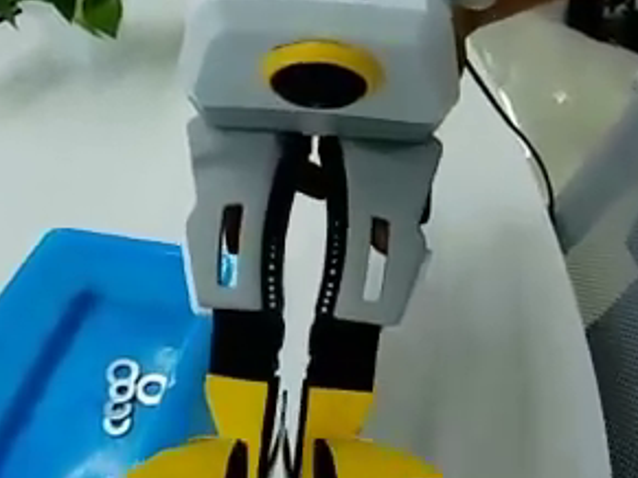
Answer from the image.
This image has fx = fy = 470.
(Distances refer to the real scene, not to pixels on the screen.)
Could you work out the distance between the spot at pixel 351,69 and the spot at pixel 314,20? Roughly 0.014 m.
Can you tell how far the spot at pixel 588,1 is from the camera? Roughly 4.131 m.
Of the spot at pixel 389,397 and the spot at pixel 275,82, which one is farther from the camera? The spot at pixel 389,397.
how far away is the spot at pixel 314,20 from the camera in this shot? Roughly 0.086 m.
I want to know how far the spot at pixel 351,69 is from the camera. Roughly 0.095 m.
